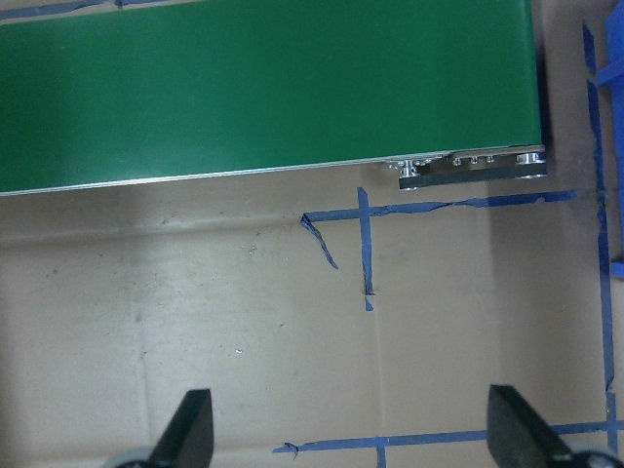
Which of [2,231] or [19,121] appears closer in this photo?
[19,121]

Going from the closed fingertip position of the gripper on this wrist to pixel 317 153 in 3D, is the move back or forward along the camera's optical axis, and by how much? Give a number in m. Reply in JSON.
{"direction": "forward", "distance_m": 0.233}

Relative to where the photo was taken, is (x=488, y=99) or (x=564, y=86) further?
(x=564, y=86)

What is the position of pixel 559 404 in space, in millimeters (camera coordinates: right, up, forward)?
(252, -175, 464)

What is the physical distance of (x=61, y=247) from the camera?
479 mm

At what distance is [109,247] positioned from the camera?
0.477m

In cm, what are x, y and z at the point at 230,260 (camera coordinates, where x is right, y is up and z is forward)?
(-8.7, -2.8, 47.3)

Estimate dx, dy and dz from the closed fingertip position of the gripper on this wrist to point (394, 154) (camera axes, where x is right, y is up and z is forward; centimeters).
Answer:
(5.7, 12.6, 22.9)

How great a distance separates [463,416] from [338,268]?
20.1 centimetres

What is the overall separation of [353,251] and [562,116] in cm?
24.8

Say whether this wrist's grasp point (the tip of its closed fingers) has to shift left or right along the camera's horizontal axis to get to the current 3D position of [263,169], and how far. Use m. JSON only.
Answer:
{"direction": "left", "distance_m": 0.056}

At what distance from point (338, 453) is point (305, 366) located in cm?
9.9

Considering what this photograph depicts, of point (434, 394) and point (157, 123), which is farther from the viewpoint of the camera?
point (434, 394)

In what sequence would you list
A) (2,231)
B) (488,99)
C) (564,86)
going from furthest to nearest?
(2,231), (564,86), (488,99)

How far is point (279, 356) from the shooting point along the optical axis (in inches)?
18.69

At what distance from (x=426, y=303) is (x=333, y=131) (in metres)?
0.202

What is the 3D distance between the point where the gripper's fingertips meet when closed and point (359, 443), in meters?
0.355

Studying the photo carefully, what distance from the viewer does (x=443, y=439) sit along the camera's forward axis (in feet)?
1.544

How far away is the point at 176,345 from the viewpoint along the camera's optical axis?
479mm

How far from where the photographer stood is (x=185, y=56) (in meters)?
0.396

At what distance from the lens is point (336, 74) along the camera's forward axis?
391 millimetres

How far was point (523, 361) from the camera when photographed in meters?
0.464

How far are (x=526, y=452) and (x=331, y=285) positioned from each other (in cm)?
35.4

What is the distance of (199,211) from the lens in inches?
18.59

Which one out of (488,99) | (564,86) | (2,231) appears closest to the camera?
(488,99)

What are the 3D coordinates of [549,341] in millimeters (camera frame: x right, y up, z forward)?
(240, -110, 462)

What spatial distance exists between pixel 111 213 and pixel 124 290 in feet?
0.270
